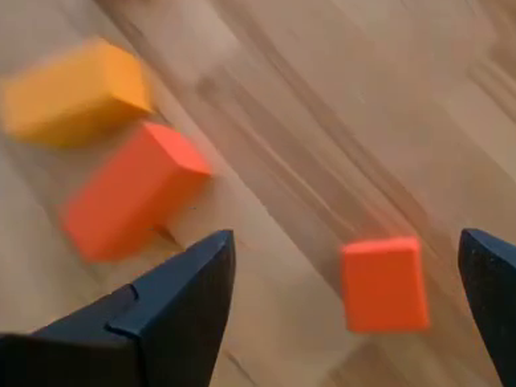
Query: With x increasing rightward in the image, would sorting the list [the red bar, the small red cube seen at column 384, row 284] by descending x leave it unchanged?
Result: no
Query: If pixels are streamed from the bottom row upward, does the small red cube seen at column 384, row 284 arrive after the red bar?
Result: no
Query: If a vertical line is drawn on the image halfway between the small red cube seen at column 384, row 284 and the red bar, is the red bar to its left or right?
Result: left
